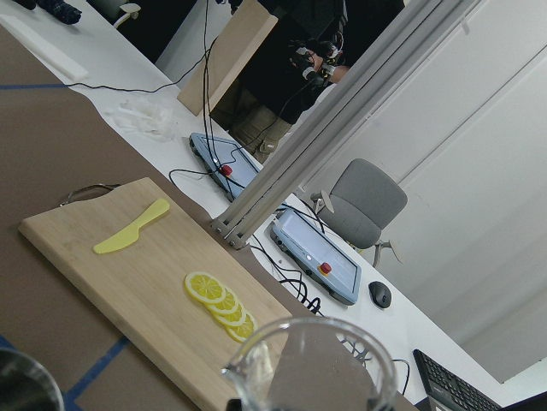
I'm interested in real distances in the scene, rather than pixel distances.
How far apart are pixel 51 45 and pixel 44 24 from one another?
0.130 meters

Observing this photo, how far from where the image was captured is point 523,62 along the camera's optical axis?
213.6 centimetres

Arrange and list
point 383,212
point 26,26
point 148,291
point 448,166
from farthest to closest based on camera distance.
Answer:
1. point 448,166
2. point 383,212
3. point 26,26
4. point 148,291

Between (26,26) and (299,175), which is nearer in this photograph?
(299,175)

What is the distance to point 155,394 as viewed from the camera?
0.406 metres

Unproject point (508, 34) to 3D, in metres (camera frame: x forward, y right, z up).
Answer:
(2.111, 1.257, 0.908)

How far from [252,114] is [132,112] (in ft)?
2.120

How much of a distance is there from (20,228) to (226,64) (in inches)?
37.02

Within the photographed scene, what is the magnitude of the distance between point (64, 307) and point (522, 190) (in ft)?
8.430

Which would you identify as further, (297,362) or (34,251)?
(34,251)

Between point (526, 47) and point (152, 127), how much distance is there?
209.4 centimetres

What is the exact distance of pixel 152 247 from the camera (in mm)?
532

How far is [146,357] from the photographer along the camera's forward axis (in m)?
0.429

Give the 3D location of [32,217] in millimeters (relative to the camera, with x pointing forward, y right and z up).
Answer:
(439, -269, -14)

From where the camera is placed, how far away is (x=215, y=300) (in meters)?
0.522

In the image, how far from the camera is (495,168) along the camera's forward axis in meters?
2.335

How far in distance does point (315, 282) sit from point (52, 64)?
83.2 centimetres

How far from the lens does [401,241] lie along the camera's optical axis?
262.2 centimetres

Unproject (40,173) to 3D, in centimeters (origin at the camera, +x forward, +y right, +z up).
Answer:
(52.0, -30.8, 4.1)

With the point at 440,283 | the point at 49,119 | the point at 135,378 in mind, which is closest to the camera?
the point at 135,378

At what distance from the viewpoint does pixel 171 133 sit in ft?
3.527

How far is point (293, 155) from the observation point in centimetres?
61.2

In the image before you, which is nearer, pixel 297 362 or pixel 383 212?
pixel 297 362
